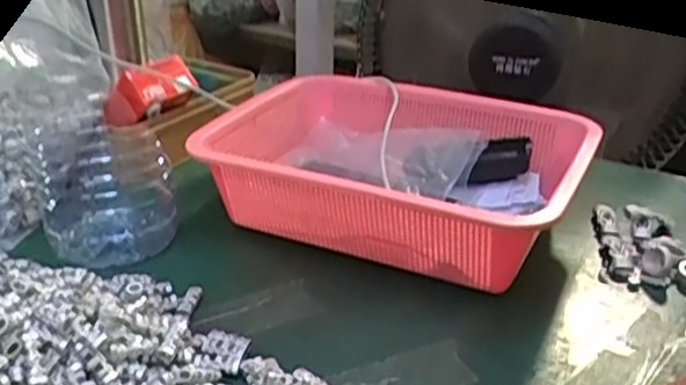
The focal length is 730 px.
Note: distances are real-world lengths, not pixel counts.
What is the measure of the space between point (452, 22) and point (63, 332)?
0.49m

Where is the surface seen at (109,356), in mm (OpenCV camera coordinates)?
(-137, 96, 427)

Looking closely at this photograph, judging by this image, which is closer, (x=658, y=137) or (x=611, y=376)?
(x=611, y=376)

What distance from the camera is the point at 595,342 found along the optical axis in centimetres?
49.2

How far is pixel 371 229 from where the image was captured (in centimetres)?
52.9

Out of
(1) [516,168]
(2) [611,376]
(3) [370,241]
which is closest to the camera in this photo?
(2) [611,376]

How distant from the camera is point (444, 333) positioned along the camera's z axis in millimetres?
502

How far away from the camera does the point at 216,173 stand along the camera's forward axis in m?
0.57

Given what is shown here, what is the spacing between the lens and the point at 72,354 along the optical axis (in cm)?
41.9

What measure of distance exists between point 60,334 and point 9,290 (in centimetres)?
6.5

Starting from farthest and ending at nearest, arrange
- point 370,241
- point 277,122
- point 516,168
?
1. point 277,122
2. point 516,168
3. point 370,241

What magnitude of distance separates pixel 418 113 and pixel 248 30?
1376 millimetres

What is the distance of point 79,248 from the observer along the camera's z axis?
558 millimetres

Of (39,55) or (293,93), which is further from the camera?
(293,93)

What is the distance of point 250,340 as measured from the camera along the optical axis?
473 millimetres

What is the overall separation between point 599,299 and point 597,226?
0.10 metres

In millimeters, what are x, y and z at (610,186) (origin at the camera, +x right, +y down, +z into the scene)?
(249, -6, 676)

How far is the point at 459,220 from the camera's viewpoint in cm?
47.5

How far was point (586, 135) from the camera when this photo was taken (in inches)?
22.75

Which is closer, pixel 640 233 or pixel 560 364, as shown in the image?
pixel 560 364

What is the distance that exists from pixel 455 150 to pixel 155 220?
25.8cm

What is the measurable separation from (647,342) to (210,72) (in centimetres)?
54.8

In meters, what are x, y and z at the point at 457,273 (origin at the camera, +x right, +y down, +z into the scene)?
(0.082, 0.058, 0.519)
